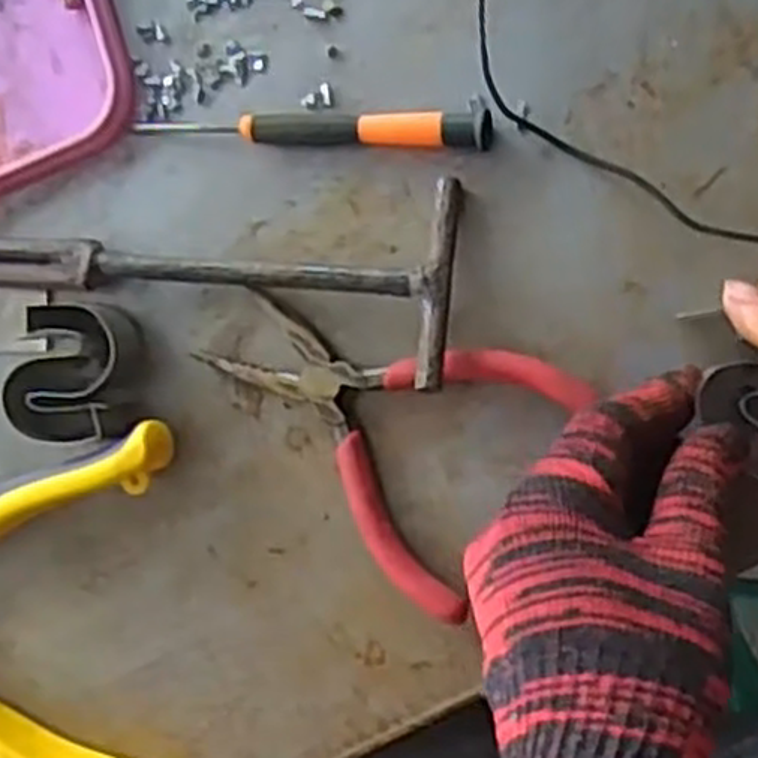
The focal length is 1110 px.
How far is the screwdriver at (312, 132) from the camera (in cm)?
41.9
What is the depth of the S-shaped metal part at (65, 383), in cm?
43.0
